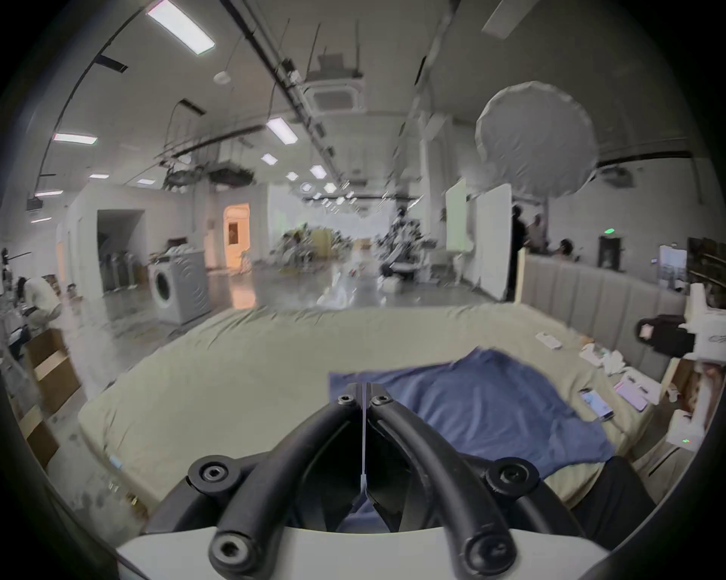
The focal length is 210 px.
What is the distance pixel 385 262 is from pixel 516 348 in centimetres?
374.0

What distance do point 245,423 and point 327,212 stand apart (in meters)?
7.697

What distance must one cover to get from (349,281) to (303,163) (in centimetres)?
529.3

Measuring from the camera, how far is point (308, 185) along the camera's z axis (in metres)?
7.187

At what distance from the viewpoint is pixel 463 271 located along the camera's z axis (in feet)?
14.563

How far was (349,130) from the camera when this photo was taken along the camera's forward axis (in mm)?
6180

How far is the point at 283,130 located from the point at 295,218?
384.4cm

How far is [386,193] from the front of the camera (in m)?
7.418

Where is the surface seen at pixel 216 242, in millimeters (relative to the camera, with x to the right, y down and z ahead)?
(-5208, -1725, 6414)

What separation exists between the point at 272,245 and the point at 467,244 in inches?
232.50

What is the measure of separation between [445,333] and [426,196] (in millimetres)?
5858

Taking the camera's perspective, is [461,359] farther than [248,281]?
No

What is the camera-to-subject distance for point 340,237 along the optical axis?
23.881 ft

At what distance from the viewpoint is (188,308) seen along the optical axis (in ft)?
6.521

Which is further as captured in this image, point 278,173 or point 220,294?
point 278,173

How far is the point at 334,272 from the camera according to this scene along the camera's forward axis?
545.7 cm

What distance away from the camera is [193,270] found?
205.0cm

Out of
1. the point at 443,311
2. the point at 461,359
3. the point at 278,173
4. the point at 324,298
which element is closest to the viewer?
the point at 461,359

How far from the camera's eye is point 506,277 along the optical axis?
101.57 inches

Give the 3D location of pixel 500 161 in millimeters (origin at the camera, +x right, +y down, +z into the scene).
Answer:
(934, -882, 1093)

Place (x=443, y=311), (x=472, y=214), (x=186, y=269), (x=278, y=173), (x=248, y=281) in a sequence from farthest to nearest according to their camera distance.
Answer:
(x=278, y=173) > (x=248, y=281) > (x=472, y=214) > (x=186, y=269) > (x=443, y=311)

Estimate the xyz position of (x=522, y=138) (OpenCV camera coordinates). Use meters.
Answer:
(0.988, -0.950, 0.864)

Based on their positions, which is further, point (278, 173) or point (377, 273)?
point (278, 173)
